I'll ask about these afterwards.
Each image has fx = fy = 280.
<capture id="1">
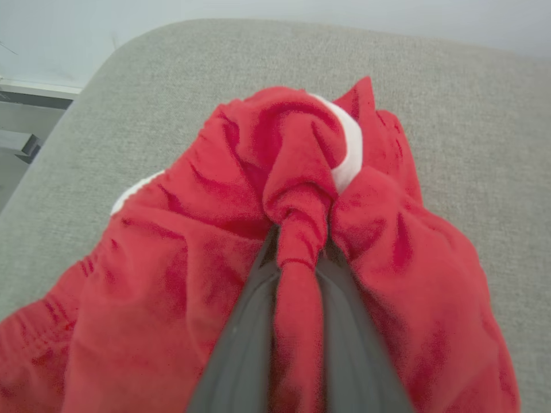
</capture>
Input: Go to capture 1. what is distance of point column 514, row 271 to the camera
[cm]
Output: 10.4
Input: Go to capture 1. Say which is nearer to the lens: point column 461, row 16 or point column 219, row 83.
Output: point column 219, row 83
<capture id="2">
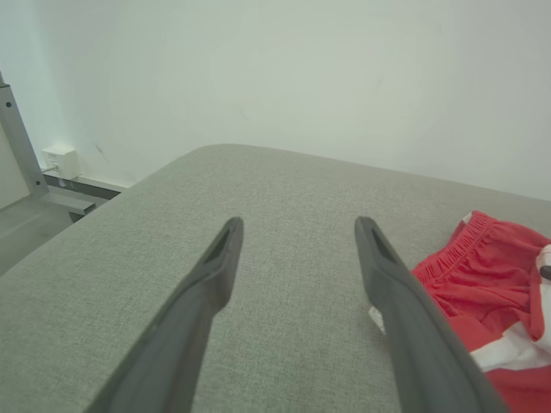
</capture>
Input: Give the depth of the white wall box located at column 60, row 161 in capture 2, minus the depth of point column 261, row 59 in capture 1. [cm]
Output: 70.9
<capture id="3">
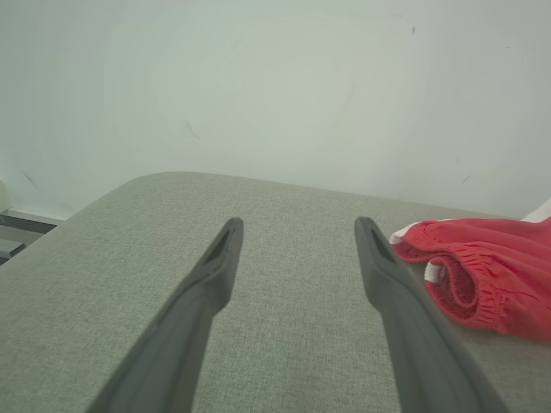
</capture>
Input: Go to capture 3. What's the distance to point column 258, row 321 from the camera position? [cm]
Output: 20.9
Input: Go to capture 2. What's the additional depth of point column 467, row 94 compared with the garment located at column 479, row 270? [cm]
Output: 31.2
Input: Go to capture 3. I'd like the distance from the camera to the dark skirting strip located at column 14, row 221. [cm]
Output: 78.9
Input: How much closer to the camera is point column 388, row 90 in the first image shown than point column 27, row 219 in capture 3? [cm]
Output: 62.5
